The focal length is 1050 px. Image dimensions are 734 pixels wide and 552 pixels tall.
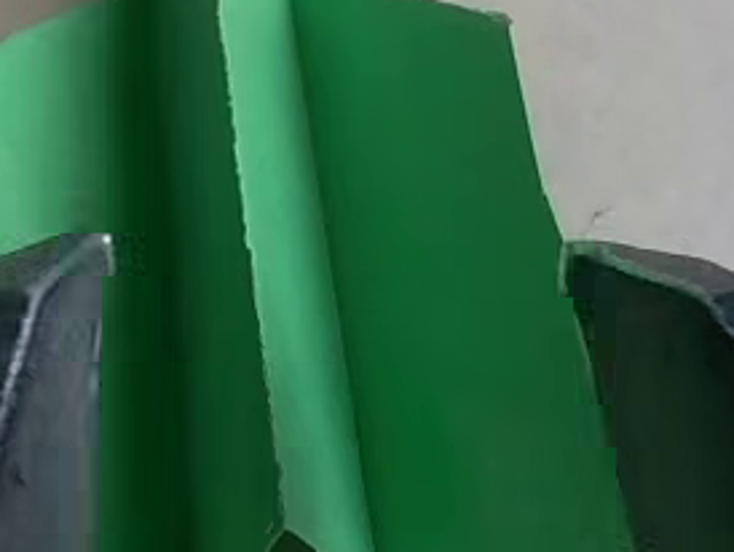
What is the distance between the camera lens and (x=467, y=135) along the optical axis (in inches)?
5.39

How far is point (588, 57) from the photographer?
0.188 m

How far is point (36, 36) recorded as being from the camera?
160mm

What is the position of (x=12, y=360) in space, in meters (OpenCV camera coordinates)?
(-0.024, 0.006, 0.070)

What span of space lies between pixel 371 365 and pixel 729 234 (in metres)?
0.071

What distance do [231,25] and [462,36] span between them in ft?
0.110

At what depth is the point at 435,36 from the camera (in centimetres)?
14.5

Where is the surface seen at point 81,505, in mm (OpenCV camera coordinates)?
(-22, 17, 80)

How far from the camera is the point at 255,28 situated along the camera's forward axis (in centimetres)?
15.5

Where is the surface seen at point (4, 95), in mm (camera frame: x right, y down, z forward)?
(-55, -27, 152)

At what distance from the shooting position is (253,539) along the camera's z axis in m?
0.111

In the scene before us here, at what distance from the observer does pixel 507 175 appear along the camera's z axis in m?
0.131

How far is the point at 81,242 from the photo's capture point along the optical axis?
0.090 m

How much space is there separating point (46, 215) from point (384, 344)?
0.157 feet

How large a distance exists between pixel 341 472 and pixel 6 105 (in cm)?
7.5

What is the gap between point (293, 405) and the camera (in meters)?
0.115
